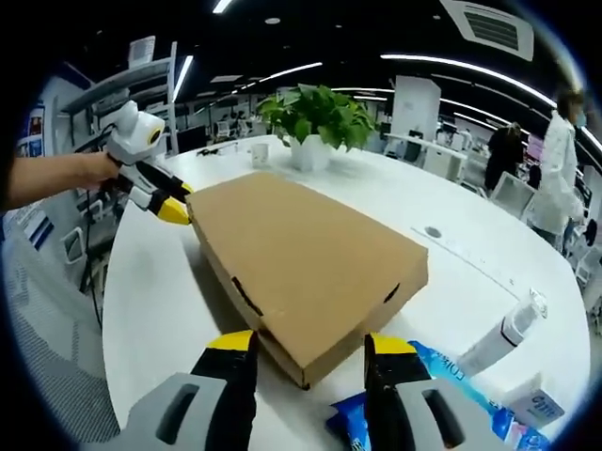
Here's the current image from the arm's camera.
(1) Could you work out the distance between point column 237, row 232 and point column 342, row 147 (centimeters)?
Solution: approximately 108.8 cm
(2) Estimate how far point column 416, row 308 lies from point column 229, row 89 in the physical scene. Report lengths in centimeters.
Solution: approximately 688.6 cm
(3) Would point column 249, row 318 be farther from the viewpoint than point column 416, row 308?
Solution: no
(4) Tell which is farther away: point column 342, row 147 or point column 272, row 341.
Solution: point column 342, row 147
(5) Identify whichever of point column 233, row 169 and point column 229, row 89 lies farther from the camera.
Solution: point column 229, row 89
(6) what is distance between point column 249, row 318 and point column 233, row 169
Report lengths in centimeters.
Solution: approximately 67.4 cm
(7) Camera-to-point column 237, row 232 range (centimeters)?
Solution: approximately 16.7 cm
